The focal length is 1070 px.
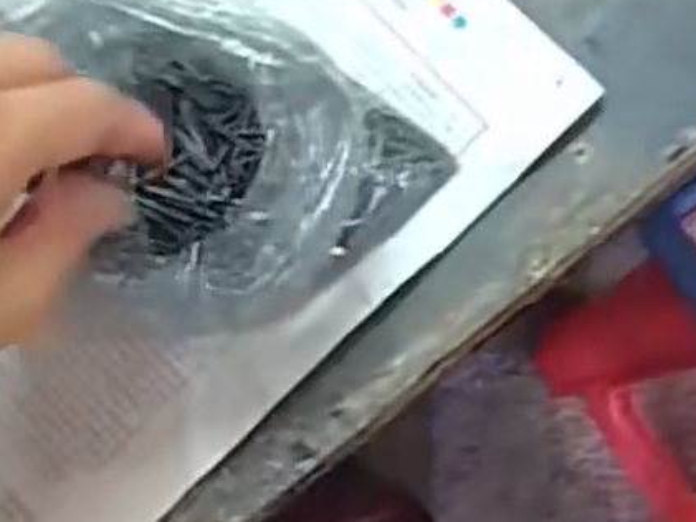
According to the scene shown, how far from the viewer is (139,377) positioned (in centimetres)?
35.4

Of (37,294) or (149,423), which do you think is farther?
(149,423)

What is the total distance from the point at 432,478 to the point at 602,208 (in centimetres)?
65.3

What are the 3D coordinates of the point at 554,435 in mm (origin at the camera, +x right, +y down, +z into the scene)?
(184, 155, 935)

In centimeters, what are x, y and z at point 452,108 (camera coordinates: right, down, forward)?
(3.5, -5.0, 36.1)

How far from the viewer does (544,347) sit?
0.909 metres

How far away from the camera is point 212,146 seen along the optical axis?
357mm

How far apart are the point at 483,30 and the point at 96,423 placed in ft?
0.595

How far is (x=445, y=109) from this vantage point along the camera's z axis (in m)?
0.361

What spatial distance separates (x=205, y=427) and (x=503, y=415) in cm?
62.7

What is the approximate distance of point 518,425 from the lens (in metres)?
0.939

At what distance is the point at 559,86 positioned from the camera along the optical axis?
356 millimetres

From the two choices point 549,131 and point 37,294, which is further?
point 549,131

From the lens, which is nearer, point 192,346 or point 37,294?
point 37,294

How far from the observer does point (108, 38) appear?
355 millimetres

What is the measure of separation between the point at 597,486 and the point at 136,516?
2.169ft

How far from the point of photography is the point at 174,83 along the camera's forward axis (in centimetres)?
36.2

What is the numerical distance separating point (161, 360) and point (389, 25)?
13.4 cm

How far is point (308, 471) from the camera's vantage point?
0.343 metres

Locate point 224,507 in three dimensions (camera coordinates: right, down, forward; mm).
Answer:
(-40, 79, 344)

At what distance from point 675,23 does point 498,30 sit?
5.9 cm
